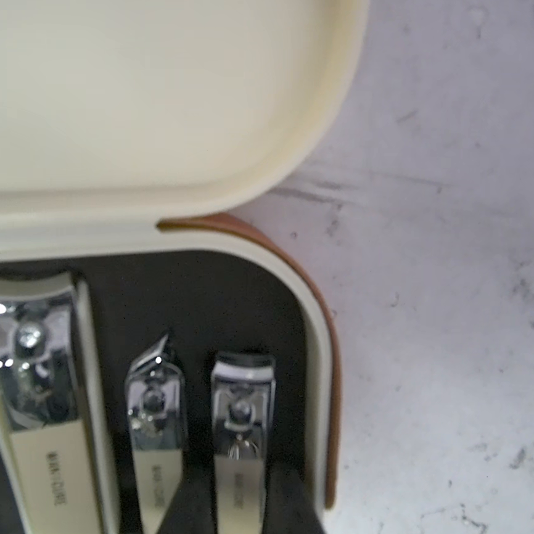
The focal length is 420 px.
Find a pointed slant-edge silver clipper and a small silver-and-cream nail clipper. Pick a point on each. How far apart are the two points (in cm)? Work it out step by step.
Pointed slant-edge silver clipper: pixel (154, 411), depth ≈ 8.3 cm
Small silver-and-cream nail clipper: pixel (235, 437), depth ≈ 8.6 cm
Difference in the image plane ≈ 1.7 cm
Depth difference = 8.6 - 8.3 = 0.3 cm
Total distance = √(difference in the image plane² + depth difference²) = √(1.7² + 0.3²) = 1.7 cm
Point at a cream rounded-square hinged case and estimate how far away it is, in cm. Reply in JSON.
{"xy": [10, 51], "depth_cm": 6.4}
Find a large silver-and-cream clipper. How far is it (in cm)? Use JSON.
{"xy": [42, 405], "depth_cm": 7.7}
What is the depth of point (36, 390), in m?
0.076
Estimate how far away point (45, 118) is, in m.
0.068
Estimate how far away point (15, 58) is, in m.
0.064
